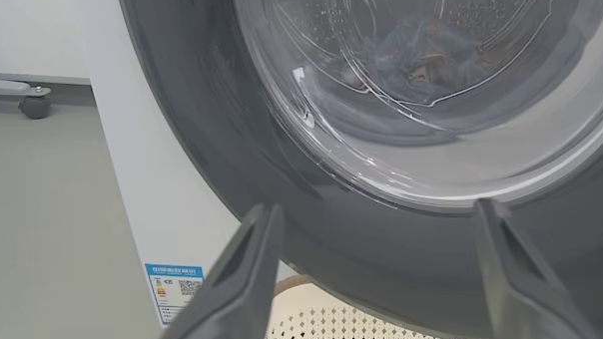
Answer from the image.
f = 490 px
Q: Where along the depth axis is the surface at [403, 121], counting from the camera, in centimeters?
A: about 41.9 cm
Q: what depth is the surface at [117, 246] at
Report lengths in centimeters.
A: about 79.5 cm
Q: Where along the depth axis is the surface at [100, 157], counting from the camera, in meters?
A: about 1.008 m
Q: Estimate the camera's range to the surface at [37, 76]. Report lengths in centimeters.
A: about 114.2 cm
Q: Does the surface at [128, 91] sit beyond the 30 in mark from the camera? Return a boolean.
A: false
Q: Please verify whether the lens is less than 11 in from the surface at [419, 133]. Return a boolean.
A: false
